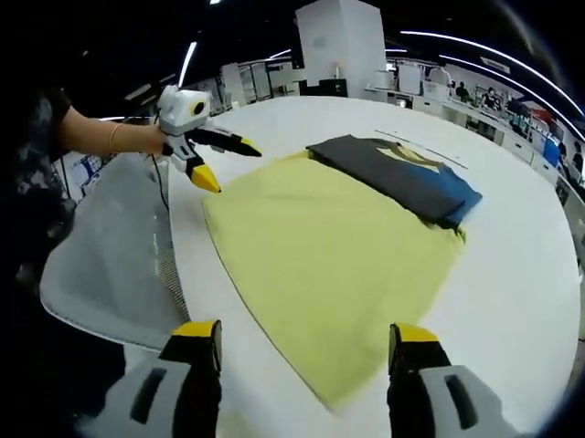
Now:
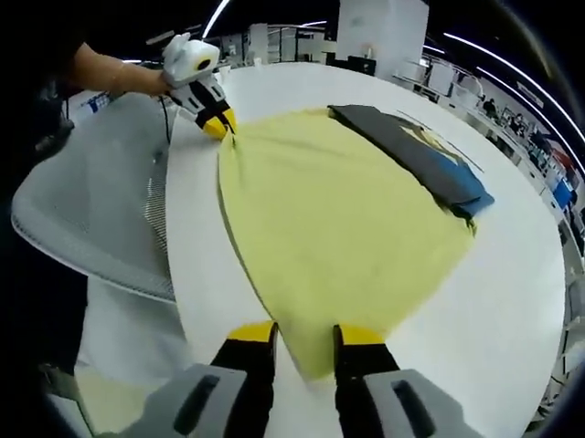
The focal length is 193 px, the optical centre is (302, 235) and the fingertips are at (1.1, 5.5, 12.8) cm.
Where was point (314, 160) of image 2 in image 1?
[301, 210]
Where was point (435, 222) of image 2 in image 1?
[421, 241]
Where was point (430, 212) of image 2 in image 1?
[416, 232]
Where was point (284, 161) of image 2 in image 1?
[274, 216]
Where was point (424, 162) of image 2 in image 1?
[405, 183]
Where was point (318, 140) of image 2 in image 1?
[302, 186]
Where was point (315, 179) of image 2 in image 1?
[304, 229]
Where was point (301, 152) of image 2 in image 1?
[288, 204]
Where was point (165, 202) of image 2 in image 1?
[175, 261]
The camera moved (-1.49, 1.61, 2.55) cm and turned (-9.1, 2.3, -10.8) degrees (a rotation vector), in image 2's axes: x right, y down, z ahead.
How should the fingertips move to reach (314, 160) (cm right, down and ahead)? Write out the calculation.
Match in image 1: (301, 210)
Lens distortion: too large to triangulate
Depth by eye ≈ 21.9 cm
Right of the camera ≈ 1.5 cm
Down from the camera ≈ -9.1 cm
Offset = (right, down, depth) − fingertips = (1.5, -9.1, 21.9) − (1.1, 5.5, 12.8) = (0.4, -14.6, 9.1) cm
Is that point where the fingertips would close? no
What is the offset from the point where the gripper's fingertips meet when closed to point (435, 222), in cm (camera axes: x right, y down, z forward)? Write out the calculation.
Match in image 1: (421, 241)
Lens distortion: too large to triangulate
Depth by eye ≈ 17.2 cm
Right of the camera ≈ 14.4 cm
Down from the camera ≈ -1.5 cm
Offset = (right, down, depth) − fingertips = (14.4, -1.5, 17.2) − (1.1, 5.5, 12.8) = (13.3, -7.0, 4.4) cm
Is that point where the fingertips would close? no
